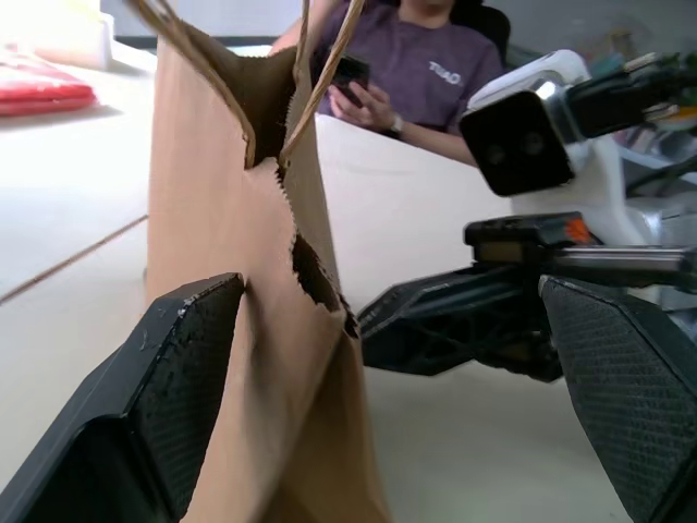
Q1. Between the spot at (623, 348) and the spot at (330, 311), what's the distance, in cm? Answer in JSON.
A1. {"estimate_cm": 5.0}

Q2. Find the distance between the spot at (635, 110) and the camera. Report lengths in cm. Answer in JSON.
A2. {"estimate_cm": 14.3}

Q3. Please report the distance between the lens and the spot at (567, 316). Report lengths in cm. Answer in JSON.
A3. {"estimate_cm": 9.0}

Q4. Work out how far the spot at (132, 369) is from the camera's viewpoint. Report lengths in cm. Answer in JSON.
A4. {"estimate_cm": 6.1}

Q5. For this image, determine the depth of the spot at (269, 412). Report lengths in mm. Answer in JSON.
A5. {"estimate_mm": 86}

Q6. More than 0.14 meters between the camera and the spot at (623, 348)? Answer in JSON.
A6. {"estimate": false}

